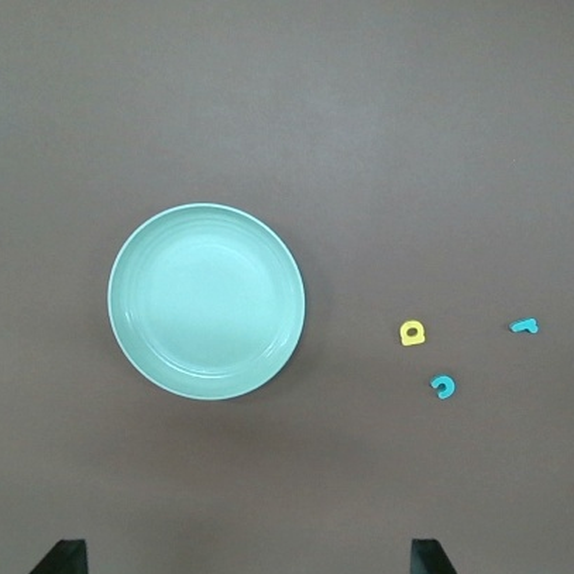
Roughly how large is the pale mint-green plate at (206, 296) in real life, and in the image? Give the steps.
Actual size ≈ 19.6 cm
Edge pixels: (109, 301), (303, 301)
Size in the image = 303 - 109 = 194 px
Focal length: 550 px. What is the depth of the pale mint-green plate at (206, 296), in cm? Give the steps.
Depth = focal length * actual size / size in the image = 550 * 19.6 / 194 = 55.6 cm
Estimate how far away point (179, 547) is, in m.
0.639
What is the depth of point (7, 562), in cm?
64.9
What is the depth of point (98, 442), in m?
0.611
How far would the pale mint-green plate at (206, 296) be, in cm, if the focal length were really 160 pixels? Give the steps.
Depth = focal length * actual size / size in the image = 160 * 19.6 / 194 = 16.2 cm
